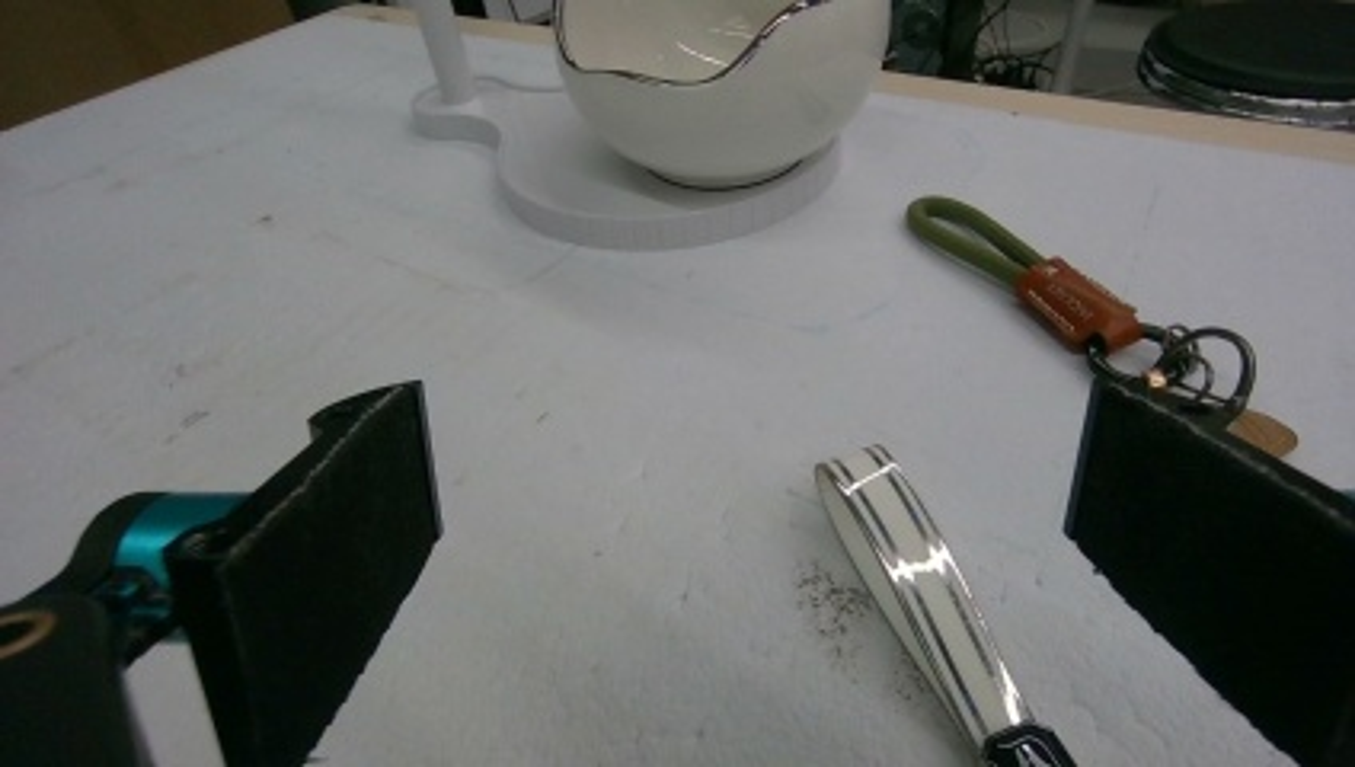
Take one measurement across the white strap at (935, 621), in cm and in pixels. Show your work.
Physical size ~ 1.8 cm
Edges: (901, 642), (970, 602)
Apparent size = sqrt((970 - 901)**2 + (642 - 602)**2) = 80 px
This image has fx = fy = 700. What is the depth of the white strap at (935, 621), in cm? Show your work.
Depth = focal length * physical size / apparent size = 700 * 1.8 / 80 = 15.8 cm
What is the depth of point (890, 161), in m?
0.33
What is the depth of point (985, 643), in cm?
15.3
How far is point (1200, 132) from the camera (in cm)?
32.9
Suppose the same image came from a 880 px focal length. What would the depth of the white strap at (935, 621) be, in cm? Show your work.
Depth = focal length * physical size / apparent size = 880 * 1.8 / 80 = 19.8 cm
